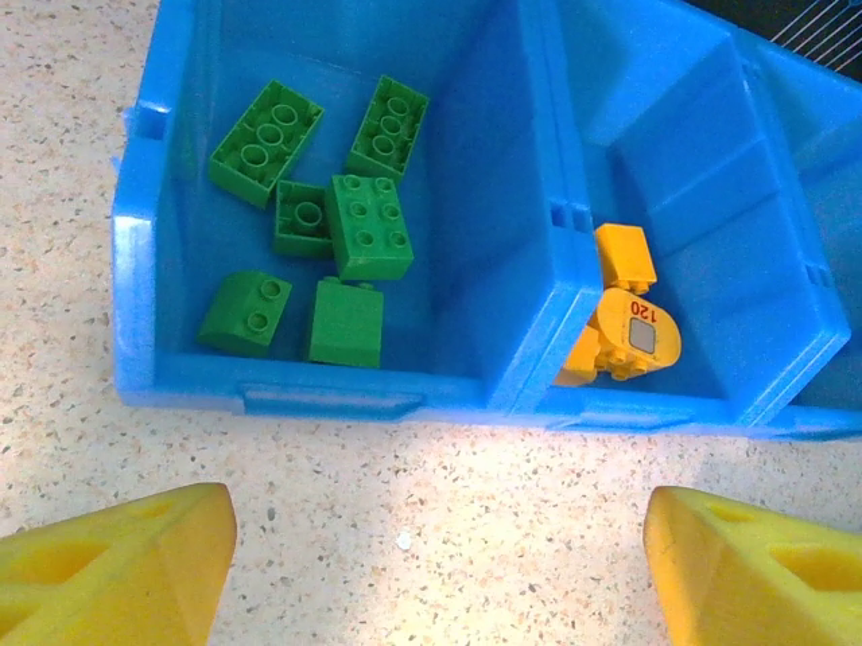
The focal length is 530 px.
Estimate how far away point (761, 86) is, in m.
0.308
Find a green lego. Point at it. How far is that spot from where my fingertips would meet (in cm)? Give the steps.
Where the fingertips would meet: pixel (438, 514), depth: about 9.3 cm
Green lego: pixel (267, 140), depth: about 27.5 cm
Forward = object depth - fingertip depth = 27.5 - 9.3 = 18.2 cm
Right of the fingertips: about -8.7 cm
Down from the fingertips: about -13.0 cm
Straight-line distance = sqrt(forward^2 + right^2 + down^2) = sqrt(18.2^2 + (-8.7)^2 + (-13.0)^2) = 24.0 cm
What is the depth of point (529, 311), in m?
0.204
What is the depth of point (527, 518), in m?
0.277
